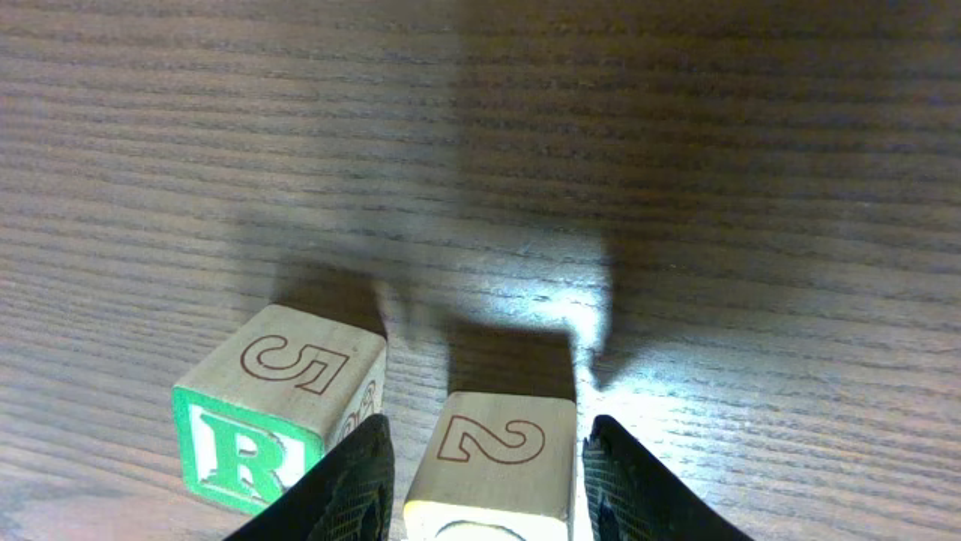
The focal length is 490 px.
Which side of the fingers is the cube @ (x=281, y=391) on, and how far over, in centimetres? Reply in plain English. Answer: Probably 3.6 cm left.
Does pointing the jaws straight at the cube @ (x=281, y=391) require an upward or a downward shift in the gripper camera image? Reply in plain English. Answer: It has to go up to point at the cube @ (x=281, y=391).
